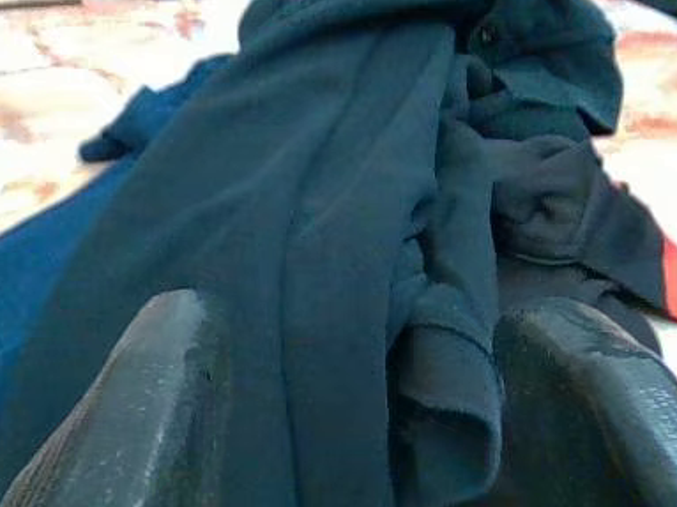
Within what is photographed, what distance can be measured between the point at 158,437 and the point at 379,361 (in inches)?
5.39

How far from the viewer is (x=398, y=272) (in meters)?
0.220

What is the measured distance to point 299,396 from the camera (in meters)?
0.198

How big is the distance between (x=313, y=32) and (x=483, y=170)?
11.8 centimetres

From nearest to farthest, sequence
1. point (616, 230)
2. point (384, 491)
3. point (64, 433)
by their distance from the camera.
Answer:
1. point (64, 433)
2. point (384, 491)
3. point (616, 230)

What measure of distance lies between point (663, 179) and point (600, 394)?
0.411m

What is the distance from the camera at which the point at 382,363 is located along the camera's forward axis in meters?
0.196

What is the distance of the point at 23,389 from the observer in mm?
242

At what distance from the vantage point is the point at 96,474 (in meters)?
0.060

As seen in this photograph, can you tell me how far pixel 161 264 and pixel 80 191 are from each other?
0.575ft

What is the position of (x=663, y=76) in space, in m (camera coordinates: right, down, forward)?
(0.285, -0.155, 0.637)

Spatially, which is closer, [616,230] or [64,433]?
[64,433]

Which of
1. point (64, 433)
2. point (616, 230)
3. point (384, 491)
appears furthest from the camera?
point (616, 230)

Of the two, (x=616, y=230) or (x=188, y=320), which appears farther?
(x=616, y=230)

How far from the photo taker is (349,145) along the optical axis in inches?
11.17

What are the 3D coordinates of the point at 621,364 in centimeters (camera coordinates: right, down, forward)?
(2.9, 1.2, 7.4)

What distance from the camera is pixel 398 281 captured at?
219 millimetres

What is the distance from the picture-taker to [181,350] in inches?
3.04

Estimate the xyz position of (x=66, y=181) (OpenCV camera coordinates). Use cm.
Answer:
(-18.1, -4.8, 47.2)

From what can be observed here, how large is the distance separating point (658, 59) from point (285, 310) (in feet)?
2.016

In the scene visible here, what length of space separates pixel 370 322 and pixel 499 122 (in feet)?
0.601

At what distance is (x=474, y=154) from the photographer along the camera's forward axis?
0.300 meters

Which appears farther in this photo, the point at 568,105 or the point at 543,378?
the point at 568,105
